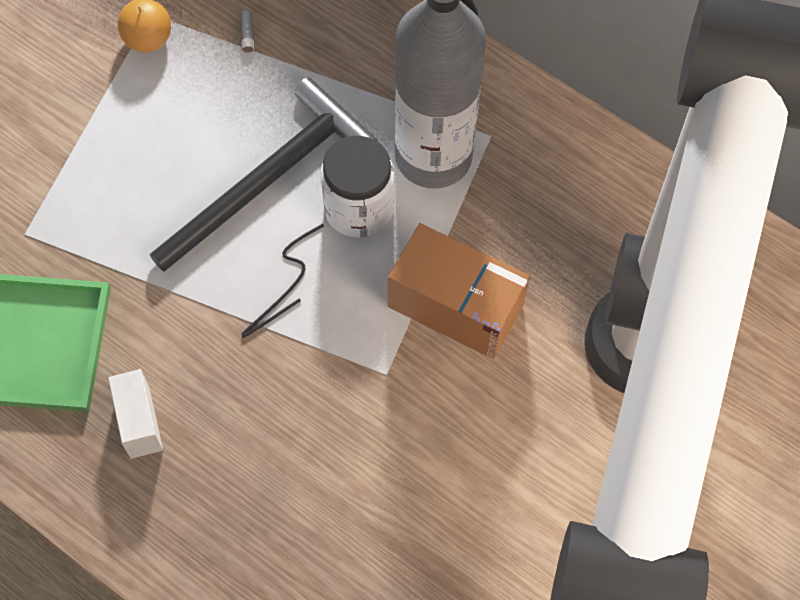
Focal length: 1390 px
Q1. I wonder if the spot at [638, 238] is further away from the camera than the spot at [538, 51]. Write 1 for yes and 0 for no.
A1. 0

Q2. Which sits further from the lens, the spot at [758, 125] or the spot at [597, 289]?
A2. the spot at [597, 289]

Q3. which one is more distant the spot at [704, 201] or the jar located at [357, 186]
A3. the jar located at [357, 186]

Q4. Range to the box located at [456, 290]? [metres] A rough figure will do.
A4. 1.4 m

